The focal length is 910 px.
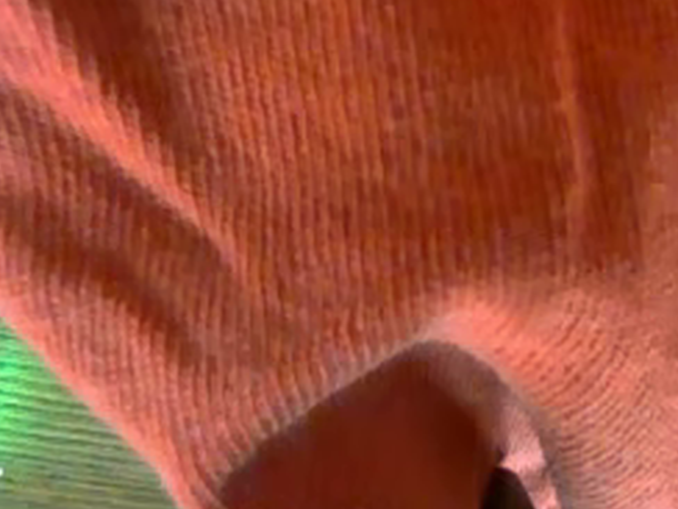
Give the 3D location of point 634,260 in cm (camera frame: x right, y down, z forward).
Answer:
(2.6, 0.1, 7.7)

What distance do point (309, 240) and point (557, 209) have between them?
0.02 meters

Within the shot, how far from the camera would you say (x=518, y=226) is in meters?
0.07

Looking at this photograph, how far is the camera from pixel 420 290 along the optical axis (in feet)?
0.25

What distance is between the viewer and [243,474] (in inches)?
3.46

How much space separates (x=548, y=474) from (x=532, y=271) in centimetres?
3.2

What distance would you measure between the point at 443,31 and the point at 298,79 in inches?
0.44

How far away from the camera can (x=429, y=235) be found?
73 mm

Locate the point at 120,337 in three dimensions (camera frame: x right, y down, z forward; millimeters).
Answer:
(-18, 7, 83)

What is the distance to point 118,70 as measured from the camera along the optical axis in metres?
0.07

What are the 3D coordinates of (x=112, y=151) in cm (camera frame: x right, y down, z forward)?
(-1.7, -0.8, 7.3)

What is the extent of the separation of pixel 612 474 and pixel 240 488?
0.130ft

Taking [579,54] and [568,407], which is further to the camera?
[568,407]

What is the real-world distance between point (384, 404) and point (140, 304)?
2.5 centimetres

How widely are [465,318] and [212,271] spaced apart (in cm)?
2.2

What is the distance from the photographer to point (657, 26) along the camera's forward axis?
64 millimetres

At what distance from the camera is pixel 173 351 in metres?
0.08

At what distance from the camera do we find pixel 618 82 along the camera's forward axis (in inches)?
2.67

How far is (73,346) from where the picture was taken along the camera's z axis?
83 millimetres
